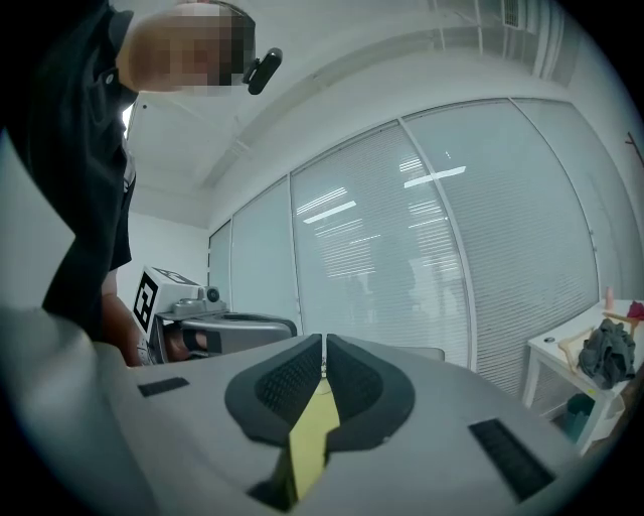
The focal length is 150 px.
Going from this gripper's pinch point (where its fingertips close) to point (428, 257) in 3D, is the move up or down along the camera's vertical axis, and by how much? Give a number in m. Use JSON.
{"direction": "up", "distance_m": 0.063}

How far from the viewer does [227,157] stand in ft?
6.767

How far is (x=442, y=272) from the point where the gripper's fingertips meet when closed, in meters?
0.868

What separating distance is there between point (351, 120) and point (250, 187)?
4.601 ft

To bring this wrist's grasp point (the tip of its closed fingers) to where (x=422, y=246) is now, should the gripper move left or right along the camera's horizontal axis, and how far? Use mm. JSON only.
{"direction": "right", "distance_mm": 556}

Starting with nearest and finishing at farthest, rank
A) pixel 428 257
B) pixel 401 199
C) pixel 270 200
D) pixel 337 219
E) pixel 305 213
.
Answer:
1. pixel 428 257
2. pixel 401 199
3. pixel 337 219
4. pixel 305 213
5. pixel 270 200

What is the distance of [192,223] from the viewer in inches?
85.29

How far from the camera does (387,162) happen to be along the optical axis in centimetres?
90.3

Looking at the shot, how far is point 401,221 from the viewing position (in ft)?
2.733

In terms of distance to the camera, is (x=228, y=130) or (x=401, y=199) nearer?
(x=401, y=199)

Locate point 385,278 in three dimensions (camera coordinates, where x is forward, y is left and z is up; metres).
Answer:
(0.852, -0.364, -0.113)

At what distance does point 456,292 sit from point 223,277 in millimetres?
2425

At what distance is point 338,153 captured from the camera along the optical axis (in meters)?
1.121

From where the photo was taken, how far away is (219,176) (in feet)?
7.905

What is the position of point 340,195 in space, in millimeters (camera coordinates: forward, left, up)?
(1071, -126, 474)

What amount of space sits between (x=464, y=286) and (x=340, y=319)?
2.482 ft

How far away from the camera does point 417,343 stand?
71.1 cm

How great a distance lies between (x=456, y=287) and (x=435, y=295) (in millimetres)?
122

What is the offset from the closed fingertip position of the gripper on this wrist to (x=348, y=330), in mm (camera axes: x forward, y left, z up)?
(824, -170, -405)

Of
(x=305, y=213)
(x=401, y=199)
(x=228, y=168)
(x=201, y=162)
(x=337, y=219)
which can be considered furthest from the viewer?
(x=228, y=168)

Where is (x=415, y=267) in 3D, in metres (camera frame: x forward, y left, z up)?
(0.773, -0.508, -0.046)

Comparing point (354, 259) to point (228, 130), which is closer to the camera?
point (354, 259)

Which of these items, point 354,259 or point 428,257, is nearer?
point 428,257

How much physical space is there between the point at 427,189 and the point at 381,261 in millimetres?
518

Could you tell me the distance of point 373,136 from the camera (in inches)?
38.34

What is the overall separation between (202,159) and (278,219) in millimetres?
2006

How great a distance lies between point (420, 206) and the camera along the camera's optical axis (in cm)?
78.2
